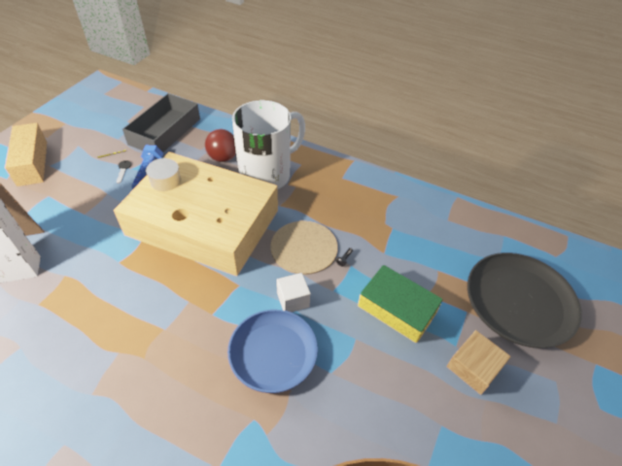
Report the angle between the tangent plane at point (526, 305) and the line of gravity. ~90°
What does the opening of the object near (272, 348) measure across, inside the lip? ~10.5 cm
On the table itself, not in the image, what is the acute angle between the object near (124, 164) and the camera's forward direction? ~11°
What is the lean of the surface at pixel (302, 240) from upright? ~90°
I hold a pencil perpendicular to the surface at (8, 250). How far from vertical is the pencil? ~90°
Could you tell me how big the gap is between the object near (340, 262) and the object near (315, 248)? ~0.5 cm
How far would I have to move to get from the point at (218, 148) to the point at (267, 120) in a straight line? ~9.5 cm
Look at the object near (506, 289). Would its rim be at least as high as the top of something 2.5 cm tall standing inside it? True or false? false
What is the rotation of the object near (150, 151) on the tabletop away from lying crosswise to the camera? ~87°
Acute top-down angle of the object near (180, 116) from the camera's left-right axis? ~64°
